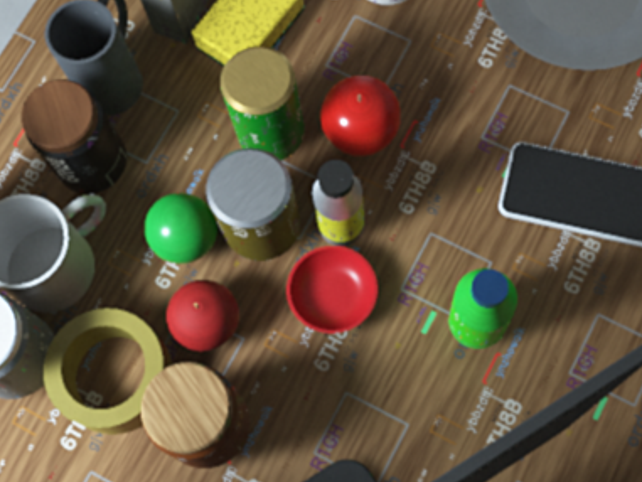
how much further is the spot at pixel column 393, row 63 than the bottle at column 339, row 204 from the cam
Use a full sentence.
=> Depth-wise, the spot at pixel column 393, row 63 exceeds the bottle at column 339, row 204 by 6.0 inches.
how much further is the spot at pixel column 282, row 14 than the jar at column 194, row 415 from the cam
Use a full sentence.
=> Depth-wise, the spot at pixel column 282, row 14 exceeds the jar at column 194, row 415 by 7.5 inches.
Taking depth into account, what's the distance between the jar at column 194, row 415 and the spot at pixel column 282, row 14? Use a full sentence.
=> As the crow flies, the jar at column 194, row 415 to the spot at pixel column 282, row 14 is 16.4 inches.
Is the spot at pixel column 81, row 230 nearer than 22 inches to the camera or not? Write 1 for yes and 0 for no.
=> 0
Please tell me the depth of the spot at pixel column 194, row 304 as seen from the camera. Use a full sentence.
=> The camera sees the spot at pixel column 194, row 304 at a depth of 37.1 inches.
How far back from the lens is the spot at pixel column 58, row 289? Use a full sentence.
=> The distance between the lens and the spot at pixel column 58, row 289 is 38.3 inches.
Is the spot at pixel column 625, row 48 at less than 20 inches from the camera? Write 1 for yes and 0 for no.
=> 0
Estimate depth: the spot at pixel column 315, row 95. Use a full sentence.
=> The image puts the spot at pixel column 315, row 95 at a depth of 42.2 inches.
